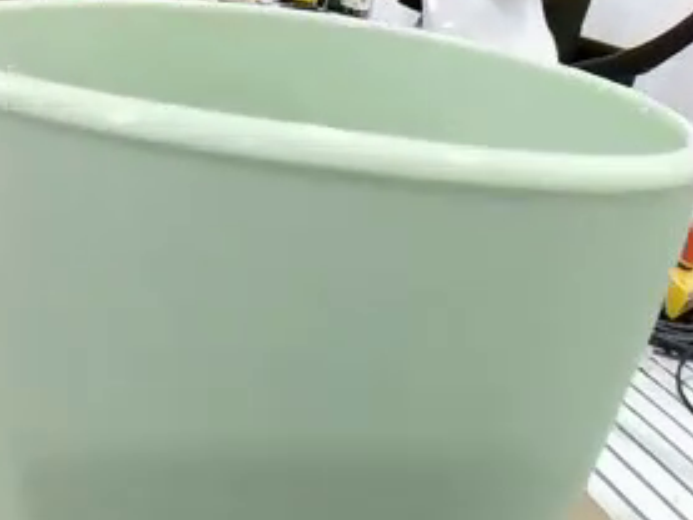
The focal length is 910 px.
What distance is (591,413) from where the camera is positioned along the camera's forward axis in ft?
0.251

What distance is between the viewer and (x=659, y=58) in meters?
0.705

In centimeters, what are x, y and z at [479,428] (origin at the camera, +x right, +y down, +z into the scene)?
(1.0, 1.3, 6.7)

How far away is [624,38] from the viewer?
330.5 centimetres

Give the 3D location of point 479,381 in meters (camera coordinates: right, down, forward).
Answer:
(0.010, 0.009, 0.065)

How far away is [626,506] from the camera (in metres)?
0.564

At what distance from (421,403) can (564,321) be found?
1.3 cm

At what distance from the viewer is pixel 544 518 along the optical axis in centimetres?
8.0

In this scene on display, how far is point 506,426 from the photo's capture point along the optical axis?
0.225ft

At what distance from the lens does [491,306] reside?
0.062m

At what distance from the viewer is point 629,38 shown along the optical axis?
3.273 m

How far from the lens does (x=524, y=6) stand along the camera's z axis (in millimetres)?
693

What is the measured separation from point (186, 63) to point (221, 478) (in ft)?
0.241

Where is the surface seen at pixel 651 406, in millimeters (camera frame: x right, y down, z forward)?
(249, 114, 701)

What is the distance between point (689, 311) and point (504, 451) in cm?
86.2
